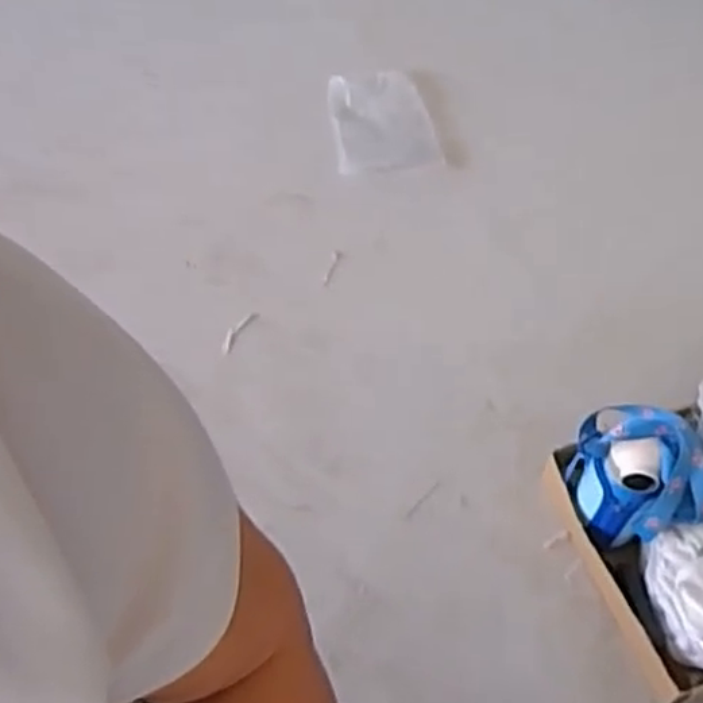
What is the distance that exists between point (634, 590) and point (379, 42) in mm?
1162

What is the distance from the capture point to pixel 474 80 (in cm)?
170.6

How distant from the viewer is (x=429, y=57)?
1712 mm

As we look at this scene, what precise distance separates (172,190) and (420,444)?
0.61 m

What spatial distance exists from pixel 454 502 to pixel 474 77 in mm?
945

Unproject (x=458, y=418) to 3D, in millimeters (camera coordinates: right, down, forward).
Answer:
(150, 95, 1212)

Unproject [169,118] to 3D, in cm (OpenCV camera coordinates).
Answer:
(-33.0, -42.4, 158.2)

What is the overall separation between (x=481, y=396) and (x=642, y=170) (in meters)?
0.59

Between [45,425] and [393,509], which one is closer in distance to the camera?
[45,425]

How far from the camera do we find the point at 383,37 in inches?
66.86

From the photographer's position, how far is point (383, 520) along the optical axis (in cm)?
110.0

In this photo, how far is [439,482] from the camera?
3.757 feet

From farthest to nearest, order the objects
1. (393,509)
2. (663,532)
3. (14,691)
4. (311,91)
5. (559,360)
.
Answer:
(311,91)
(559,360)
(393,509)
(663,532)
(14,691)

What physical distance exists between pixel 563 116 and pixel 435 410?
0.75 metres

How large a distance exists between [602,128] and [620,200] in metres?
0.21

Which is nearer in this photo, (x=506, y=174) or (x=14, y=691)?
(x=14, y=691)

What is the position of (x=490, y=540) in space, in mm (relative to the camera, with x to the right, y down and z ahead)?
(176, 239, 1094)

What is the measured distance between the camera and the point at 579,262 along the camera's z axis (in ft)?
4.53

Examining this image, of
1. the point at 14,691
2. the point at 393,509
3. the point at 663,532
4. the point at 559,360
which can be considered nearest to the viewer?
the point at 14,691

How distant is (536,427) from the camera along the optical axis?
1200mm

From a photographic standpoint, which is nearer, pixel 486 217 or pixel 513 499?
pixel 513 499

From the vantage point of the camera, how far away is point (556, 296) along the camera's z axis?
1.35 meters

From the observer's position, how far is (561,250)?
1395 mm
